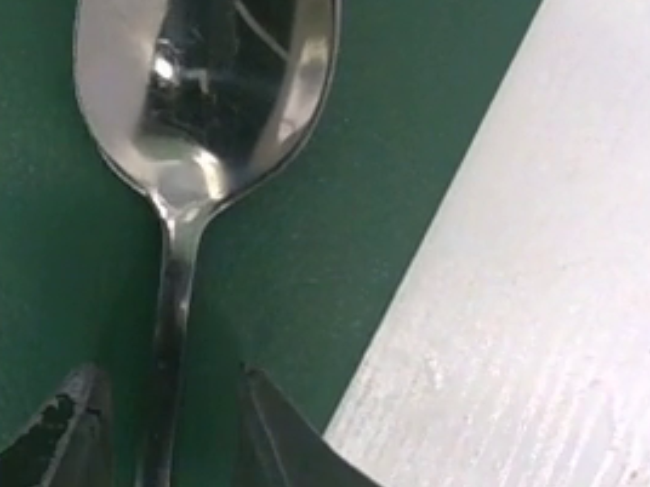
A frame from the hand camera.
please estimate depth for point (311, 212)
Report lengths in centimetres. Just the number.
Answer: 15.7
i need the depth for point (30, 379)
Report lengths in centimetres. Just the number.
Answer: 15.0
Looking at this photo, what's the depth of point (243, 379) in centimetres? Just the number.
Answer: 14.2
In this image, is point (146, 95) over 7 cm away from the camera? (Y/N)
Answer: Y
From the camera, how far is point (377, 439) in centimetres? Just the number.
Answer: 16.3
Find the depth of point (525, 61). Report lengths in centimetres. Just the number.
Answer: 16.3
